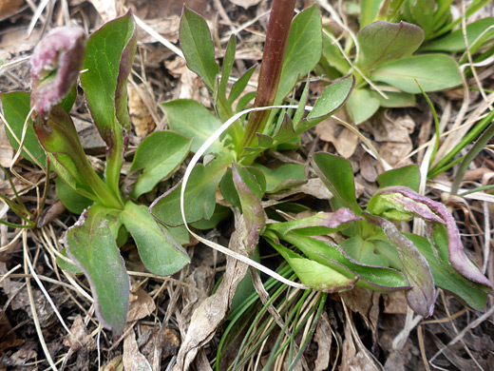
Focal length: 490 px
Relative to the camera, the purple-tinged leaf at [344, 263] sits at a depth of 5.4 inches.
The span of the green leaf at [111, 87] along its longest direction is 2.0 inches.
